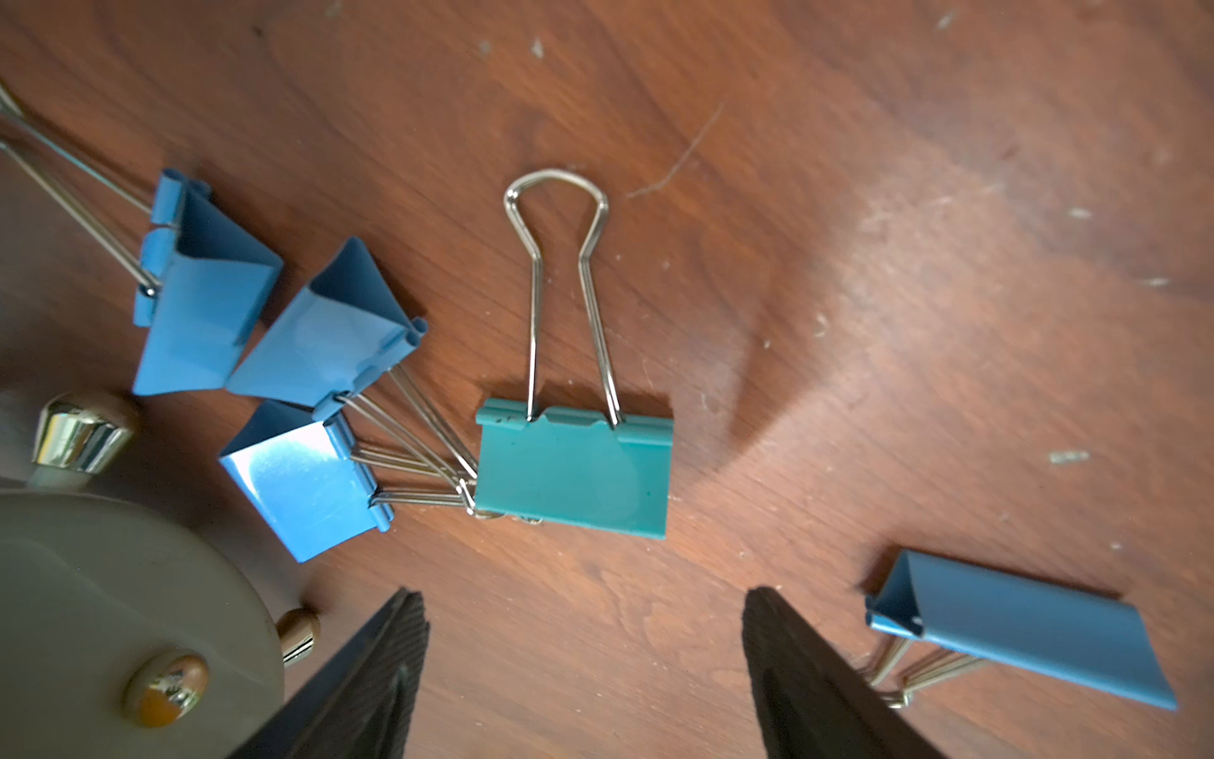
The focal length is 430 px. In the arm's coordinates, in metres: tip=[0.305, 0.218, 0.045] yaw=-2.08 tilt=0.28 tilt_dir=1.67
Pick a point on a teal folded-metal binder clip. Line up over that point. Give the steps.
Teal folded-metal binder clip: at (571, 465)
Where the gripper would land: (622, 478)
Error right in the image ≈ -0.011 m
Error up in the image ≈ 0.016 m
Image right, in the arm's axes = (cos(yaw), sin(yaw)) = (cos(-2.08), sin(-2.08)) = (-0.487, -0.873)
Image up, in the arm's axes = (-sin(yaw), cos(yaw)) = (0.873, -0.487)
Move = error right × image right + error up × image up = -0.011 × (-0.487, -0.873) + 0.016 × (0.873, -0.487) = (0.019, 0.002) m
Target = tip + move = (0.305, 0.218) + (0.019, 0.002) = (0.324, 0.220) m
Distance to move = √(0.019² + 0.002²) = 0.019 m
Lined up to begin with (within 0.02 m)? 0.019 < 0.02, so yes
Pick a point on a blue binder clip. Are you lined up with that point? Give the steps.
Blue binder clip: at (217, 270)
Where the gripper would land: (622, 478)
Error right in the image ≈ -0.091 m
Error up in the image ≈ 0.058 m
Image right, in the arm's axes = (cos(yaw), sin(yaw)) = (cos(-2.08), sin(-2.08)) = (-0.487, -0.873)
Image up, in the arm's axes = (-sin(yaw), cos(yaw)) = (0.873, -0.487)
Move = error right × image right + error up × image up = -0.091 × (-0.487, -0.873) + 0.058 × (0.873, -0.487) = (0.095, 0.051) m
Target = tip + move = (0.305, 0.218) + (0.095, 0.051) = (0.400, 0.269) m
Distance to move = √(0.095² + 0.051²) = 0.108 m
Lined up (within 0.02 m)? 0.108 ≥ 0.02, so no
